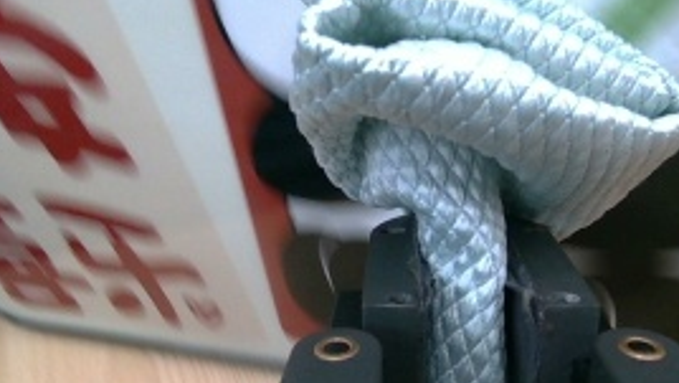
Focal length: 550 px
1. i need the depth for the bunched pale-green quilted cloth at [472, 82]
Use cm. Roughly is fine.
7 cm
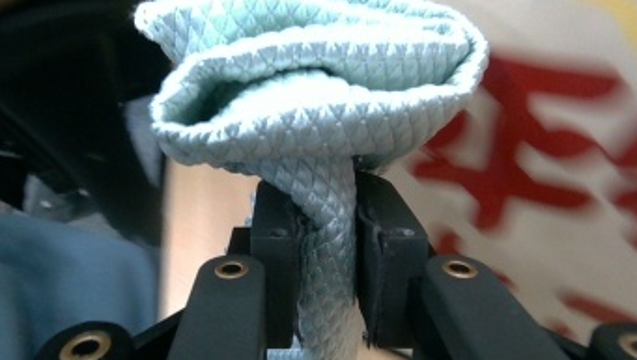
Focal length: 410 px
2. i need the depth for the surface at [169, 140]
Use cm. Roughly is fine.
7 cm
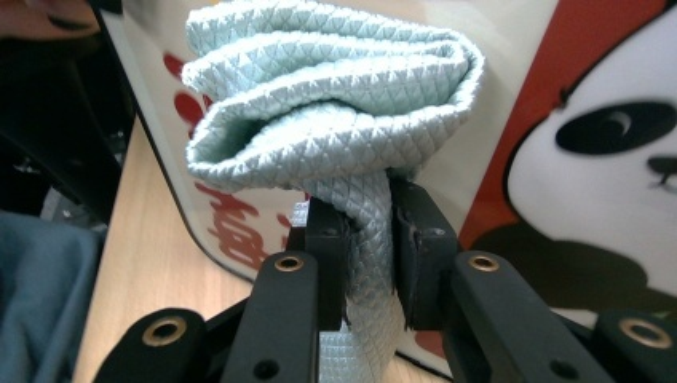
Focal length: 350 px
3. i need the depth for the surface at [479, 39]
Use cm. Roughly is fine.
7 cm
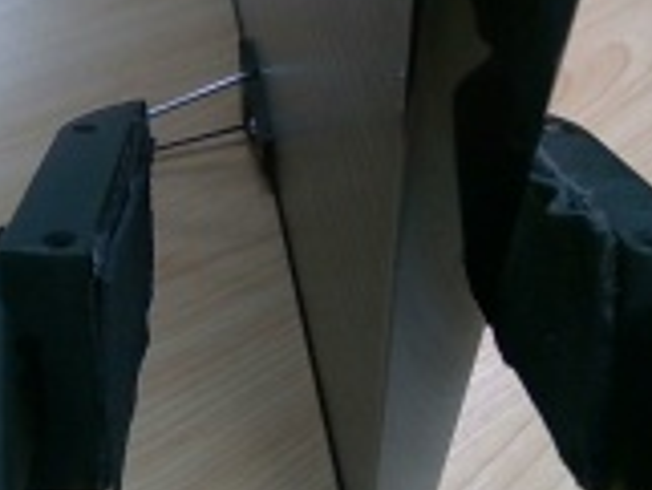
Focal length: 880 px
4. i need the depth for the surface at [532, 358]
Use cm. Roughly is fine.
10 cm
